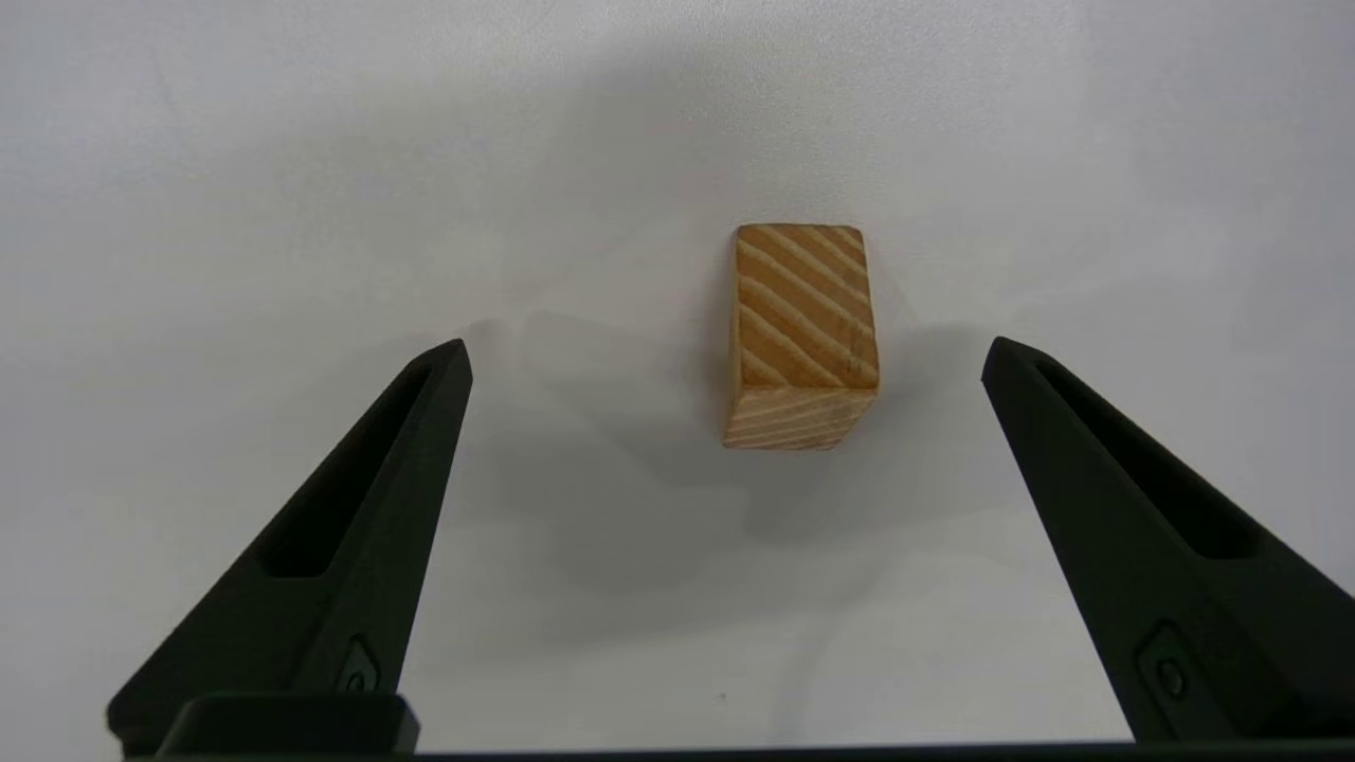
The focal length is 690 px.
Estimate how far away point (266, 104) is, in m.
0.121
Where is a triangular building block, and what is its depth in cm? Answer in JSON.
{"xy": [801, 339], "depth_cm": 12.1}
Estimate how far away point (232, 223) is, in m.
0.128
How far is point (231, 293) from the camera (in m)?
0.133
